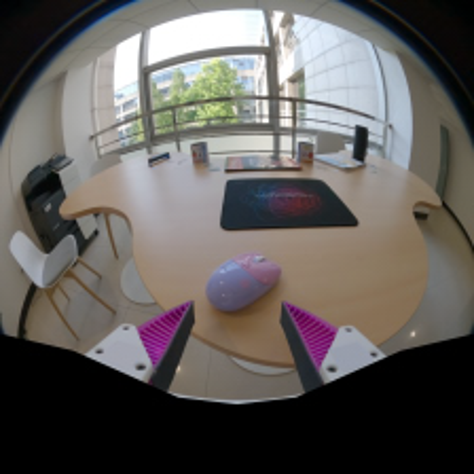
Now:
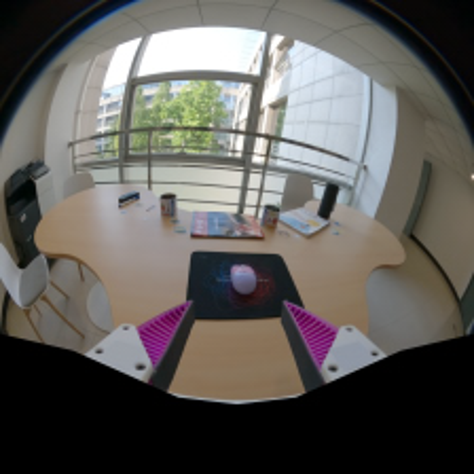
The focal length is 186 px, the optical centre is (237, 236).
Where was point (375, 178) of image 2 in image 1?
[401, 136]
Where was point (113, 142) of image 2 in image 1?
[136, 126]
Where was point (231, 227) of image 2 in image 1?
[267, 163]
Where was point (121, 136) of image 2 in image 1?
[144, 119]
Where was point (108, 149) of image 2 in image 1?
[133, 133]
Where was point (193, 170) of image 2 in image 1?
[222, 139]
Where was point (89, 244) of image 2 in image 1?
[118, 194]
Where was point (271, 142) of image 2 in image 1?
[296, 105]
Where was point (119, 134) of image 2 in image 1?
[141, 117]
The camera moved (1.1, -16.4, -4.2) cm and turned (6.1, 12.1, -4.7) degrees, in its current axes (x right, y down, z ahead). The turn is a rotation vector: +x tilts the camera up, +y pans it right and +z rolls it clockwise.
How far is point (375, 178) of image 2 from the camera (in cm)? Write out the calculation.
Same point in image 1: (401, 136)
Lens distortion: too large to triangulate
Estimated depth ≈ 175.5 cm
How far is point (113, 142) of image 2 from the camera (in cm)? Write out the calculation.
Same point in image 1: (136, 126)
Lens distortion: too large to triangulate
Estimated depth ≈ 164.1 cm
